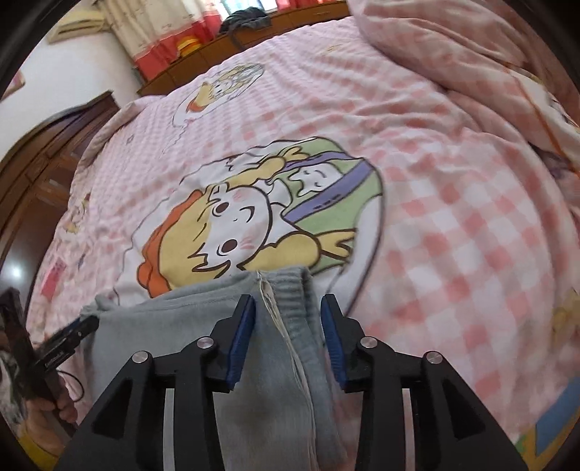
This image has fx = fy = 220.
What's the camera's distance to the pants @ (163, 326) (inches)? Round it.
6 inches.

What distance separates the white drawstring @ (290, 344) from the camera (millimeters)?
102 millimeters.

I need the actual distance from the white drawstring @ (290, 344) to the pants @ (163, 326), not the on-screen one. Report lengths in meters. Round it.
0.11 meters.

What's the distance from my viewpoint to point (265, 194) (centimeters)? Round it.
21 centimeters.

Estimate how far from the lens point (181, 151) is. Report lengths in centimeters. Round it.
39 centimeters.

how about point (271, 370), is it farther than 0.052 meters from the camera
Yes.

